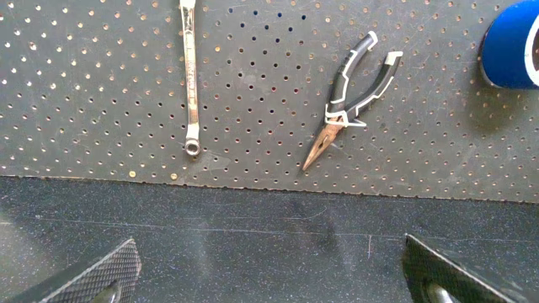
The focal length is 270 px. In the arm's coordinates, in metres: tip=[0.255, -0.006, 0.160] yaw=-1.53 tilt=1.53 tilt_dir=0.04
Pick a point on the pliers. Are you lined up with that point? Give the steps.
Pliers: at (340, 87)
Where the gripper would land if lowered straight down: below the image
Error right in the image ≈ 0.071 m
Error up in the image ≈ 0.244 m
Image right, in the arm's axes = (cos(yaw), sin(yaw)) = (cos(-1.53), sin(-1.53)) = (0.041, -0.999)
Image up, in the arm's axes = (-sin(yaw), cos(yaw)) = (0.999, 0.041)
Move = error right · image right + error up · image up = 0.071 · (0.041, -0.999) + 0.244 · (0.999, 0.041) = (0.247, -0.061) m
New position = tip + move = (0.255, -0.006) + (0.247, -0.061) = (0.502, -0.067) m
Length of the move = √(0.247² + (-0.061)²) = 0.254 m
Lined up (within 0.02 m)? 0.254 ≥ 0.02, so no
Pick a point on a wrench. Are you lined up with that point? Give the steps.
Wrench: at (193, 76)
Where the gripper would land if lowered straight down: below the image
Error right in the image ≈ -0.093 m
Error up in the image ≈ 0.230 m
Image right, in the arm's axes = (cos(yaw), sin(yaw)) = (cos(-1.53), sin(-1.53)) = (0.041, -0.999)
Image up, in the arm's axes = (-sin(yaw), cos(yaw)) = (0.999, 0.041)
Move = error right · image right + error up · image up = -0.093 · (0.041, -0.999) + 0.230 · (0.999, 0.041) = (0.226, 0.102) m
New position = tip + move = (0.255, -0.006) + (0.226, 0.102) = (0.481, 0.096) m
Length of the move = √(0.226² + 0.102²) = 0.248 m
Lined up (within 0.02 m)? 0.248 ≥ 0.02, so no
